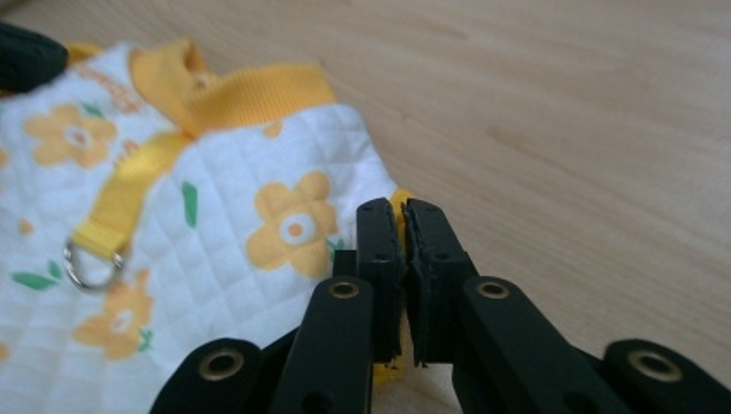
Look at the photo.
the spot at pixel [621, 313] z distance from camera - 11.1 cm
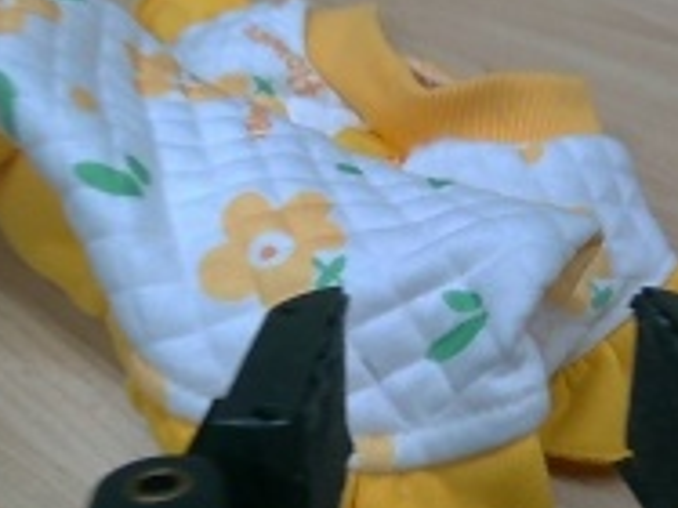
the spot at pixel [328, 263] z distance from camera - 13.9 cm
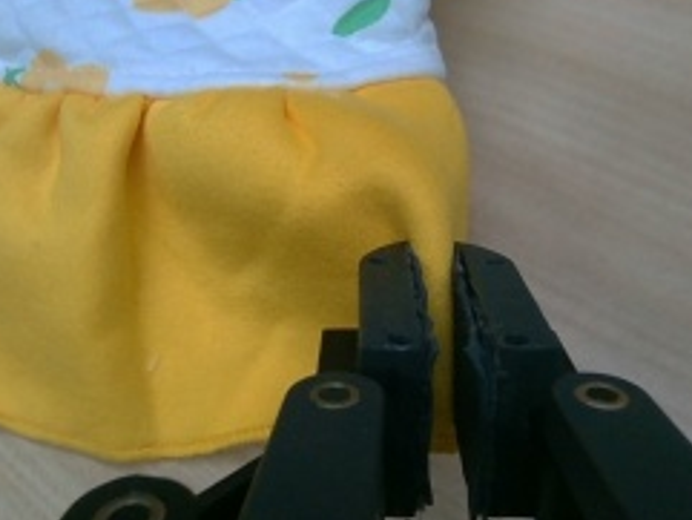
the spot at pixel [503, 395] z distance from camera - 7.3 cm
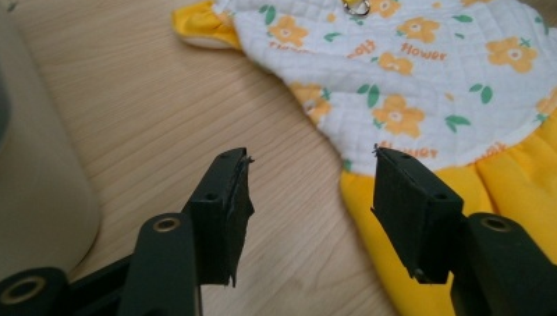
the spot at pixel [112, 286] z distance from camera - 6.3 cm
